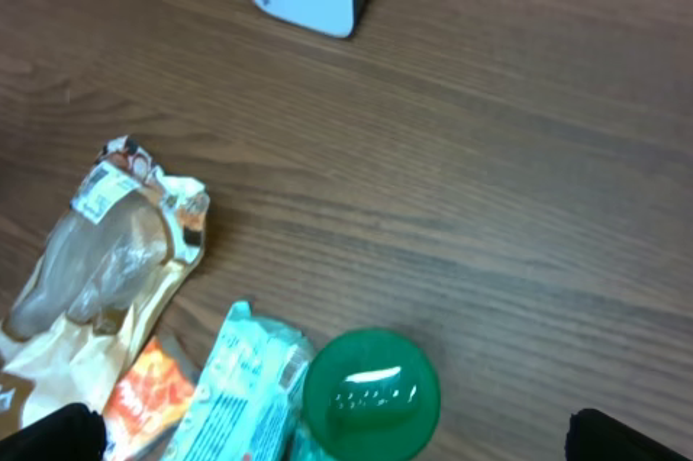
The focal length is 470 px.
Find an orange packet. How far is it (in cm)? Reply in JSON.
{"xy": [152, 392], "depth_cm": 29.3}
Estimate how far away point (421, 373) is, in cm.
21.7
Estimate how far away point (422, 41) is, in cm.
34.4
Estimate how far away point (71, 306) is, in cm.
29.6
